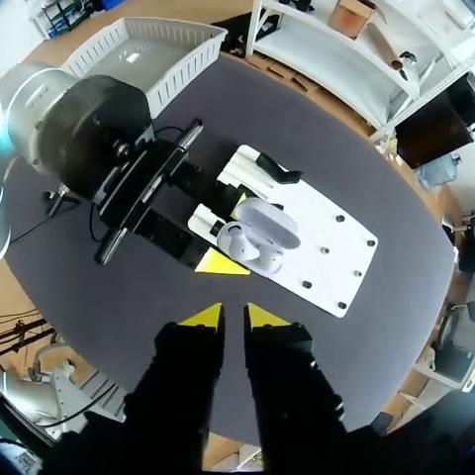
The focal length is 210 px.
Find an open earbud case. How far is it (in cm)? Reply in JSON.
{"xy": [262, 233], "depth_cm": 13.6}
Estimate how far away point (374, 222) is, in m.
0.335
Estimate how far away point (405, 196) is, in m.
0.354
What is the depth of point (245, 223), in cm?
13.7
